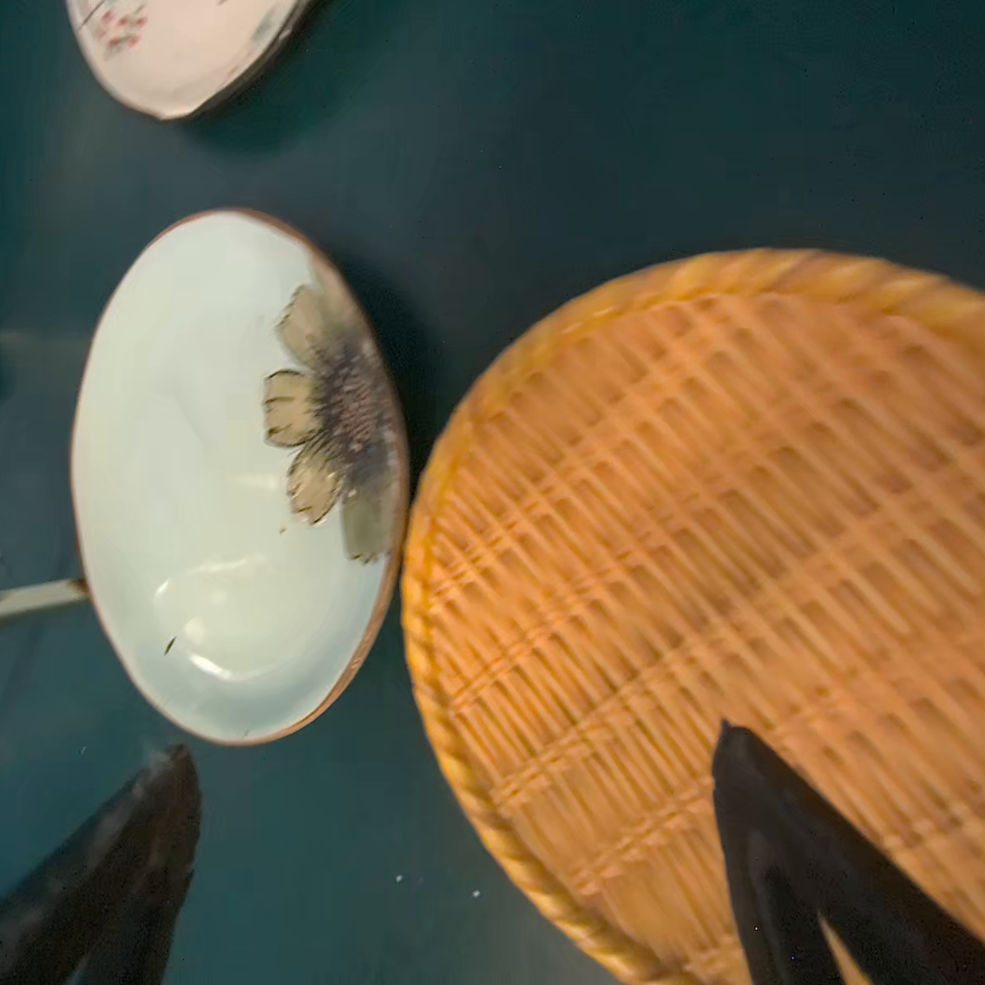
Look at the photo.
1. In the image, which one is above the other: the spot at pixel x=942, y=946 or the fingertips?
the fingertips
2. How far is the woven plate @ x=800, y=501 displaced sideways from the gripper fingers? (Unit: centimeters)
right: 8.8 cm
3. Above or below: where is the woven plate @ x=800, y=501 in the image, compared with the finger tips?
above
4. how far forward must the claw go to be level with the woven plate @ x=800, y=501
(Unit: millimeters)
approx. 51 mm
